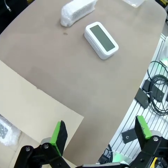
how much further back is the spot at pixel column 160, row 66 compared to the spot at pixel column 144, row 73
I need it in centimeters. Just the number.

16.6

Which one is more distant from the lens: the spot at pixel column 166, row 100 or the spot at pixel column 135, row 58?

spot at pixel column 166, row 100

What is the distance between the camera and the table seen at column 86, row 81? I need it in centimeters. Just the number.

39.7

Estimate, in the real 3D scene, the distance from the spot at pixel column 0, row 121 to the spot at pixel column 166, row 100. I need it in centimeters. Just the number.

75.7

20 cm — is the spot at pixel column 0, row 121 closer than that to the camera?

no

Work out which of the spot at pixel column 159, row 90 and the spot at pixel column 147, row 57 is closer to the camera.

spot at pixel column 147, row 57

